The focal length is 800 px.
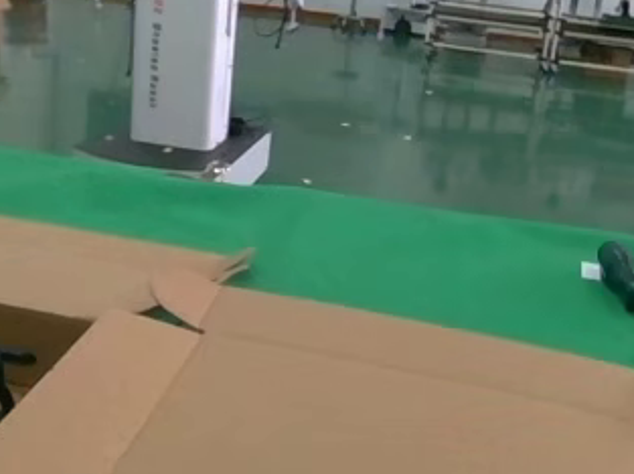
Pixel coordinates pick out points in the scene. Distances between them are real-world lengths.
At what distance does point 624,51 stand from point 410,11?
167.0 cm

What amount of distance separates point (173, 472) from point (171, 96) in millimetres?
2293

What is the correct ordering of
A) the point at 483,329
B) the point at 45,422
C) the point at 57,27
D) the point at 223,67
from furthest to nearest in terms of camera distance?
the point at 57,27 → the point at 223,67 → the point at 483,329 → the point at 45,422

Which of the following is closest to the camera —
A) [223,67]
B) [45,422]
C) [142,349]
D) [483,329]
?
[45,422]

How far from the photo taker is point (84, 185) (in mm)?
800

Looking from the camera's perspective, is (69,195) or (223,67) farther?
(223,67)

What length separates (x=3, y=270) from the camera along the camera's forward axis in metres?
0.54

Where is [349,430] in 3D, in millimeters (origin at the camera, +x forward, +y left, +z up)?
(417, -17, -99)

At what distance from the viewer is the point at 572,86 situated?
548.8 centimetres

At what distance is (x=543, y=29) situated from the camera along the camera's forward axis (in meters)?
5.85

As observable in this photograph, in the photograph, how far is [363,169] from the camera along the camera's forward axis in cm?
353.0

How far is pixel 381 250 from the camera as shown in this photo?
0.72 m

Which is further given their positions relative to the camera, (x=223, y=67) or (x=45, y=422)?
(x=223, y=67)

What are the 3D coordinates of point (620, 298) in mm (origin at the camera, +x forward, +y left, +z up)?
(667, -253, -51)

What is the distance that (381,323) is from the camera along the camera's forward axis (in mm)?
557

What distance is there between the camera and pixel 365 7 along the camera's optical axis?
21.161ft

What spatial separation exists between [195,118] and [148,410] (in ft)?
7.34

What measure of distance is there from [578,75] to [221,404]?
584.3 cm

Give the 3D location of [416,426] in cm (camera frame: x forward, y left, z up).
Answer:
(43.0, -5.2, -10.0)

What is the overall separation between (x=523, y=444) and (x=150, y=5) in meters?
2.27

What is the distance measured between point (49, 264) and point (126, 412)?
0.732 ft

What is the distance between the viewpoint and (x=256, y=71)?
505.9 centimetres

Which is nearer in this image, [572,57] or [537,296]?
[537,296]
